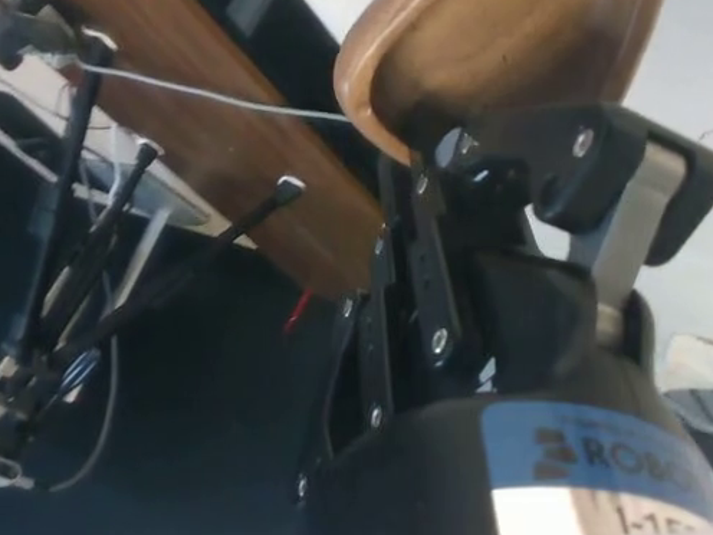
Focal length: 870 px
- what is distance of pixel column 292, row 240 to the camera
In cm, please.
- 121.1 centimetres
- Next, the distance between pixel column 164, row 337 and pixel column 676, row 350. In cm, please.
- 95.4 centimetres
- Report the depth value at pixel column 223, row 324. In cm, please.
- 146.3 centimetres
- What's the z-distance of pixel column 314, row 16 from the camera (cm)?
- 58.3 centimetres
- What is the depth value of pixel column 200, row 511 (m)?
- 1.376 metres
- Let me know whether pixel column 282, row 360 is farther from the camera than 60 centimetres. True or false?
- True
